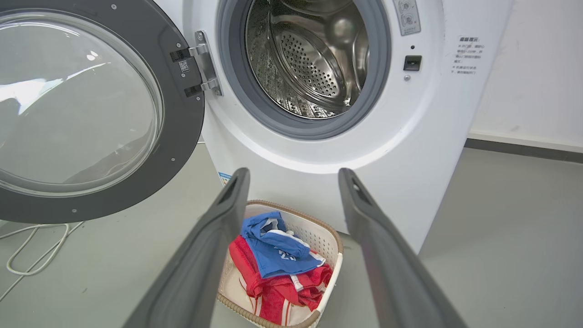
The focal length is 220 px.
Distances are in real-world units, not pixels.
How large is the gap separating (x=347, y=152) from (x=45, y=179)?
566mm

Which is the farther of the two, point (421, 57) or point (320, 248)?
point (320, 248)

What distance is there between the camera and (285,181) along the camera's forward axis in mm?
601

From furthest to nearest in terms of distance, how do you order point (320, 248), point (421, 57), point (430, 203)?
1. point (320, 248)
2. point (430, 203)
3. point (421, 57)

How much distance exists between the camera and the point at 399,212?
495 millimetres

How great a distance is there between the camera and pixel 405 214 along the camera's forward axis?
490 mm

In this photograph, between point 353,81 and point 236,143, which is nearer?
point 236,143

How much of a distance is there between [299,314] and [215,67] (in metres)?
0.562

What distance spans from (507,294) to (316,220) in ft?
1.527

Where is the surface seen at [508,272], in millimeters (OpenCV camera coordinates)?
(535, 270, 518)

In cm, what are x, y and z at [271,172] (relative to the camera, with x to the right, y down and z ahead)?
(-4.8, 2.8, 60.2)

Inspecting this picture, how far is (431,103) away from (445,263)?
17.78 inches

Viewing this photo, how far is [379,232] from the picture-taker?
0.250 feet

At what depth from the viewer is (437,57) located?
308 millimetres

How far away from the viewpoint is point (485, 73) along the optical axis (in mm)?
285

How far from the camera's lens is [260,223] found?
1.665 ft

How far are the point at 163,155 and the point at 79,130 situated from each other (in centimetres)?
14.9

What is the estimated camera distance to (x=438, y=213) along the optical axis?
678 mm

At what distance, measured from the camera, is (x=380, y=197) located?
489 millimetres

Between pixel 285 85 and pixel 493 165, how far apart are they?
2.704 ft

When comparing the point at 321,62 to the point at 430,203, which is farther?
the point at 321,62

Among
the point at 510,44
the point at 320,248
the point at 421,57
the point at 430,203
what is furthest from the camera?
the point at 510,44

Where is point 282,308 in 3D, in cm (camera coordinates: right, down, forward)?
(-1.5, 30.9, 46.8)
